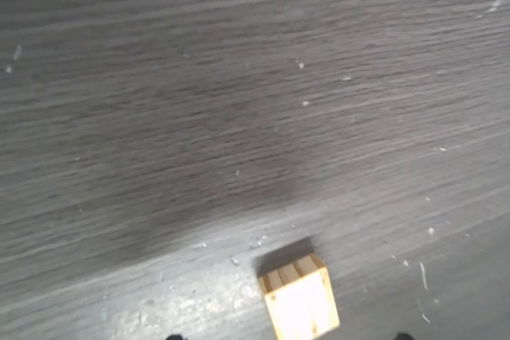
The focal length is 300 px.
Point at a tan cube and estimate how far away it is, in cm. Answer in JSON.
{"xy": [297, 286], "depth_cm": 12.7}
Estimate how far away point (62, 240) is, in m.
0.110
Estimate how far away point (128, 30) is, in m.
0.103
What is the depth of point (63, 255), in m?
0.111
